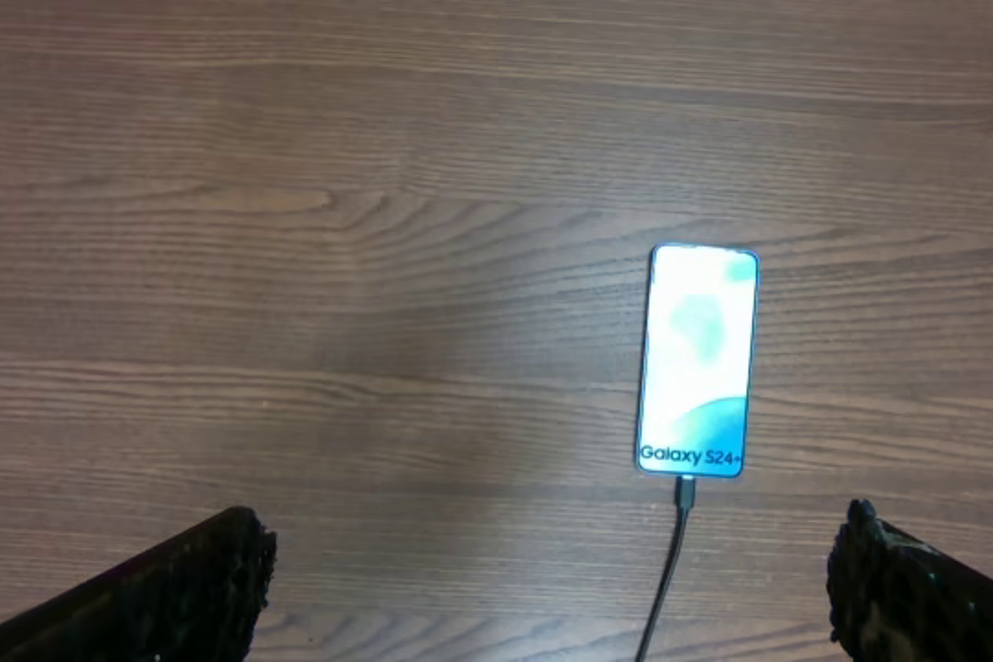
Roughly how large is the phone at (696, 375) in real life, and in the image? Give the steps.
Actual size ~ 15.8 cm
Endpoints: (688, 475), (707, 246)
Apparent size = sqrt((707 - 688)**2 + (475 - 246)**2) = 230 px
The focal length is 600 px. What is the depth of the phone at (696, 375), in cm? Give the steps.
Distance = focal length * actual size / apparent size = 600 * 15.8 / 230 = 41.2 cm
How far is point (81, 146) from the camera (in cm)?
39.4
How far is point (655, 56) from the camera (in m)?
0.425
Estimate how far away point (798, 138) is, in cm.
43.1
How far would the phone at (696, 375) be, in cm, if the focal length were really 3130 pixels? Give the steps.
Distance = focal length * actual size / apparent size = 3130 * 15.8 / 230 = 215.0 cm
